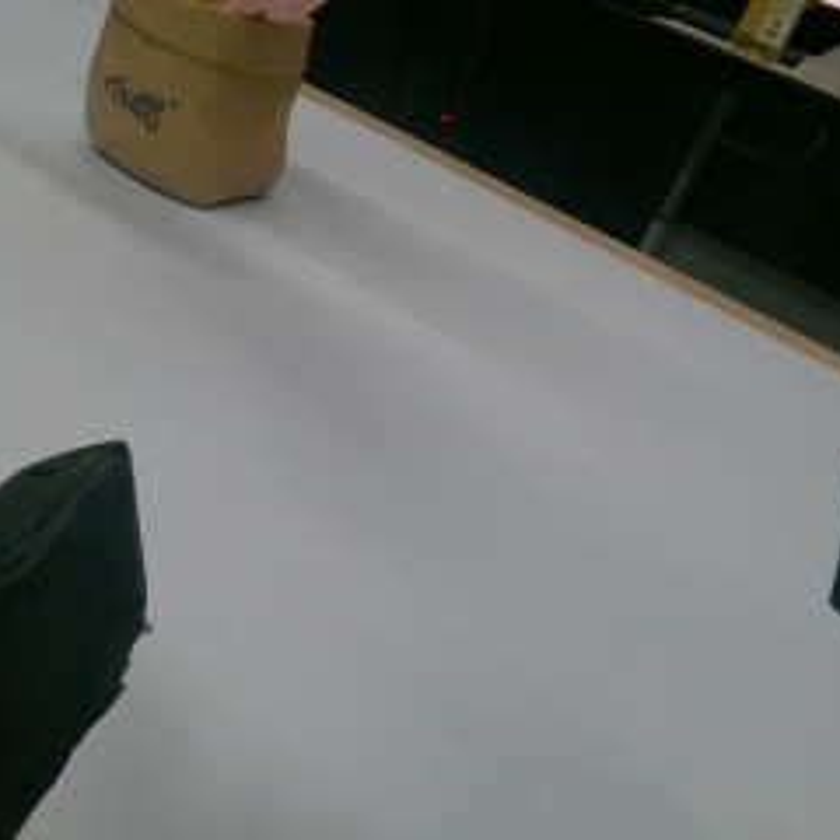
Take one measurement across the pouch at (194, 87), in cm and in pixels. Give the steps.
Real size ≈ 8.0 cm
Opposite edges: (94, 63), (291, 111)
Size in the image = √((291 − 94)² + (111 − 63)²) = 203 px
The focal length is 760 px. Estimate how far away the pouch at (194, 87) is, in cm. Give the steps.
Distance = focal length × real size ÷ size in the image = 760 × 8.0 ÷ 203 = 30.0 cm
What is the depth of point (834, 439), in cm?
33.4
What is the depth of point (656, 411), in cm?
30.1
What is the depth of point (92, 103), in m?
0.31
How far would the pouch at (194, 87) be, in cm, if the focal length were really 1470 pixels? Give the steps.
Distance = focal length × real size ÷ size in the image = 1470 × 8.0 ÷ 203 = 57.9 cm
